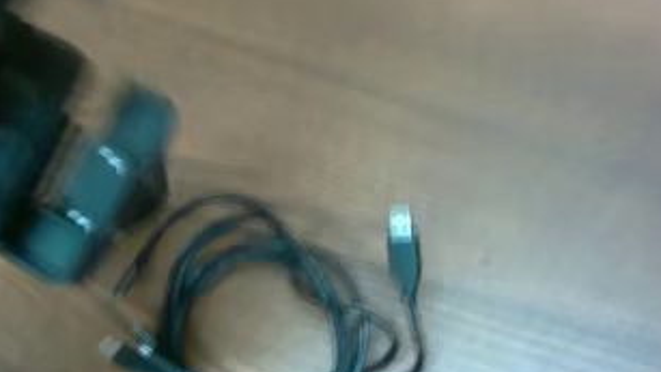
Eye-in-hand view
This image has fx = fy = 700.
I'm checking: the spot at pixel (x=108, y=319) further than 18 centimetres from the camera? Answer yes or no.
Yes
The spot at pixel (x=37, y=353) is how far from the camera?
~44.2 centimetres
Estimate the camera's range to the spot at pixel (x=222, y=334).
~43.5 centimetres
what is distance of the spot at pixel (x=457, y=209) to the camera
~45.4 centimetres
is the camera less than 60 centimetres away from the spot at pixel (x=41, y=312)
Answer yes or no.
Yes
